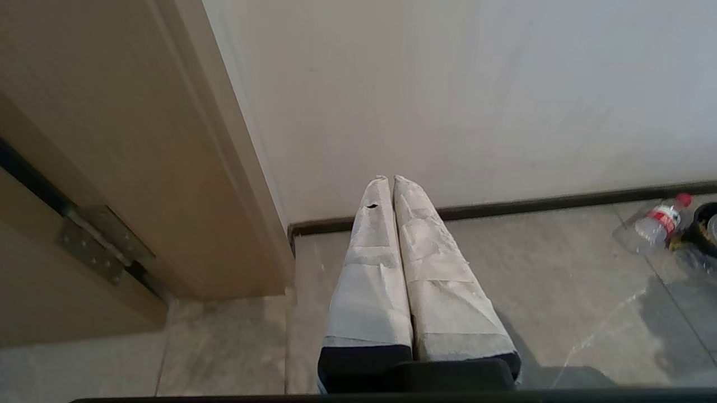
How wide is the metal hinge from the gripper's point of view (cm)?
8.3
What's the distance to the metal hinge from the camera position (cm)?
57.6
